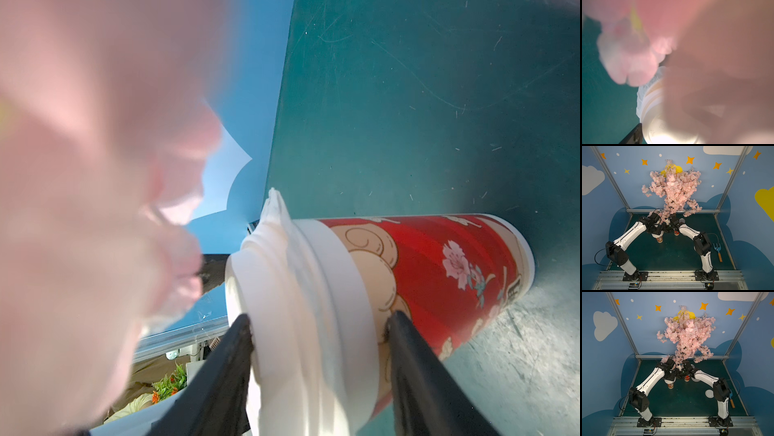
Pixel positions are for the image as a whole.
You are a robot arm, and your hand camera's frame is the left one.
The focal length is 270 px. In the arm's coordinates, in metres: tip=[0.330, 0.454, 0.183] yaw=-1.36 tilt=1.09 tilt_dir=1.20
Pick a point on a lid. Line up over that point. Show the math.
Lid: pixel (303, 306)
Spot straight below the gripper: (314, 339)
Gap right in the picture ≈ 0.006 m, after correcting for the viewing angle (in raw pixels, the point is left of the landing spot)
Gap up in the picture ≈ 0.014 m
Picture right, in the arm's axes = (cos(yaw), sin(yaw)) = (cos(-1.36), sin(-1.36)) = (0.209, -0.978)
Picture up, in the arm's axes = (-sin(yaw), cos(yaw)) = (0.978, 0.209)
Move = gap right × picture right + gap up × picture up = 0.006 × (0.209, -0.978) + 0.014 × (0.978, 0.209) = (0.015, -0.003) m
New position = tip + move = (0.330, 0.454) + (0.015, -0.003) = (0.345, 0.451) m
Distance to move = √(0.015² + (-0.003)²) = 0.015 m
Lined up to begin with (within 0.02 m)? 0.015 < 0.02, so yes
